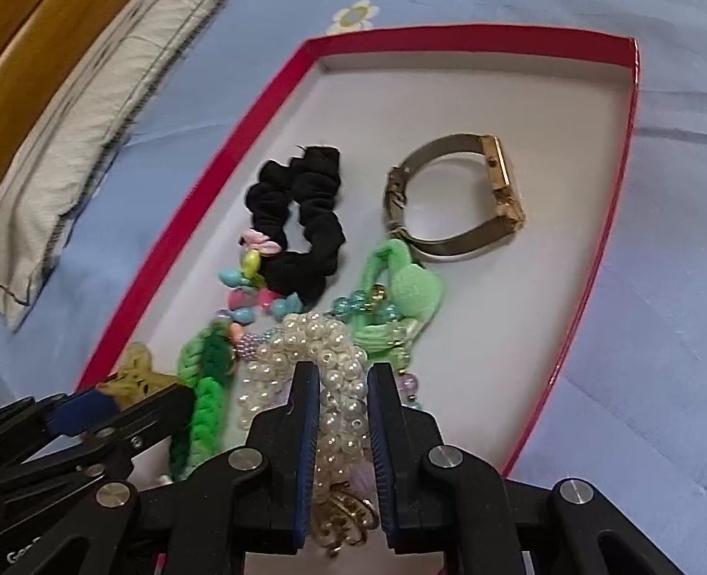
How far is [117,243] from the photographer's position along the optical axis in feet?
1.071

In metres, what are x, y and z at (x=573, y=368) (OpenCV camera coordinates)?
(0.073, 0.028, 0.129)

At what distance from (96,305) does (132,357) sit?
5.84 inches

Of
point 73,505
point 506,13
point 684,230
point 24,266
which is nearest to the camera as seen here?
point 73,505

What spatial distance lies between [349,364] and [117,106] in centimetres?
46.2

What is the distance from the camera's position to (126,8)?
0.619 metres

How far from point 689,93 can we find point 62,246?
0.524 m

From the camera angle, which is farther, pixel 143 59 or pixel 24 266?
pixel 143 59

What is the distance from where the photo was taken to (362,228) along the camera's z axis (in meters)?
0.198

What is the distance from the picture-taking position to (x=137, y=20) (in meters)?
0.462

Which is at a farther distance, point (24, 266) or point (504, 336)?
point (24, 266)

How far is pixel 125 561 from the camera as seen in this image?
5.3cm

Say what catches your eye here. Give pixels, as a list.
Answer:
- pearl bracelet [322,365]

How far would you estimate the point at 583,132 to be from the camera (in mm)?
161

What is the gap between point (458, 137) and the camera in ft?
0.588

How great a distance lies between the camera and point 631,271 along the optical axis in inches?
5.16

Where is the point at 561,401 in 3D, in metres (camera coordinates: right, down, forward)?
(0.068, 0.037, 0.127)

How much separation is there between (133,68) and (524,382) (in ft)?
1.742
